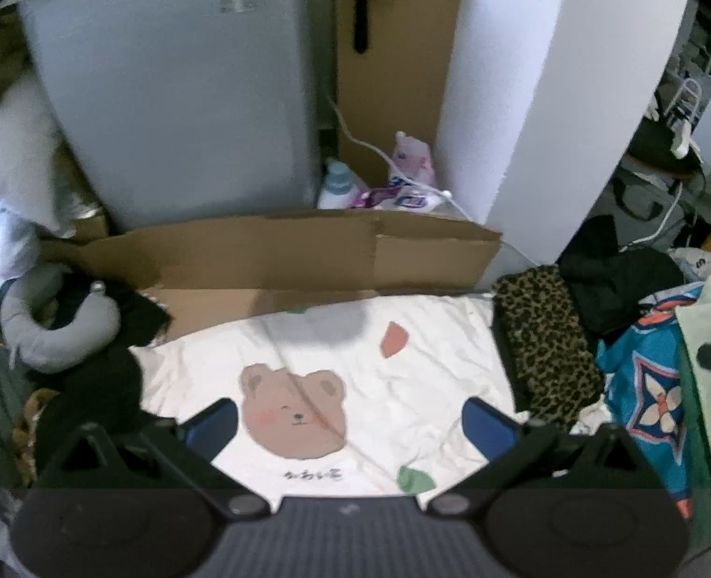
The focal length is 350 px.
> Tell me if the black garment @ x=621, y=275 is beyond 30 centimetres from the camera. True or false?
True
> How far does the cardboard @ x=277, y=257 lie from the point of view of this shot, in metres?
0.677 metres
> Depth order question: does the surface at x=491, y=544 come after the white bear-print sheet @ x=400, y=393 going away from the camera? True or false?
False
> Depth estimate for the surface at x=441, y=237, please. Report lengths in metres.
0.600 metres
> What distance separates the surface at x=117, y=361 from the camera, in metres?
0.548 metres
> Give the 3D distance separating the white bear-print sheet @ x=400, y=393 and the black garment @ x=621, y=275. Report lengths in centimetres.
62.5 centimetres
